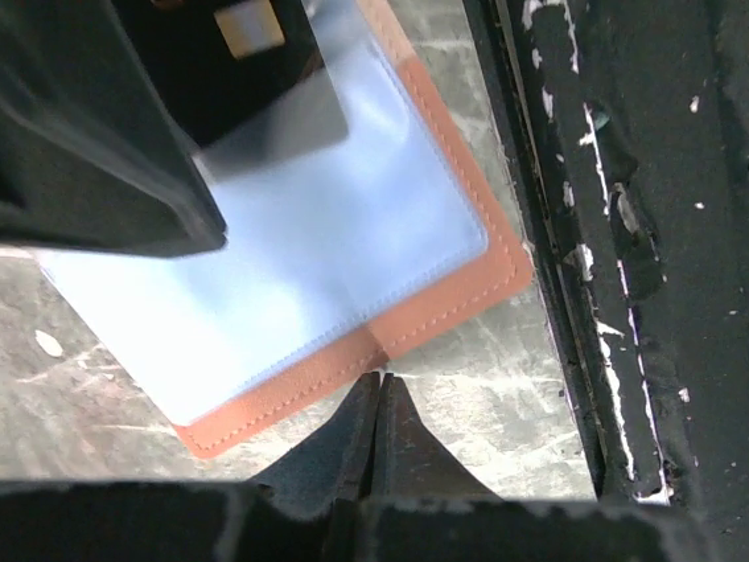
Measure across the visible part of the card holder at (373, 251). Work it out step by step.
True size ~ 11.0 cm
Edges: (92, 327), (455, 126)
Size in the image = sqrt((455 - 92)**2 + (327 - 126)**2) = 415 px
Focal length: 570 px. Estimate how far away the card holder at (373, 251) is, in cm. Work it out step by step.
Depth = focal length * true size / size in the image = 570 * 11.0 / 415 = 15.1 cm
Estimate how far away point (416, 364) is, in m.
0.160
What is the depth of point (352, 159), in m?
0.134
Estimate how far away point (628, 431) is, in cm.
16.6
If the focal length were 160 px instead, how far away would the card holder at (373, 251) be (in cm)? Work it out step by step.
Depth = focal length * true size / size in the image = 160 * 11.0 / 415 = 4.2 cm
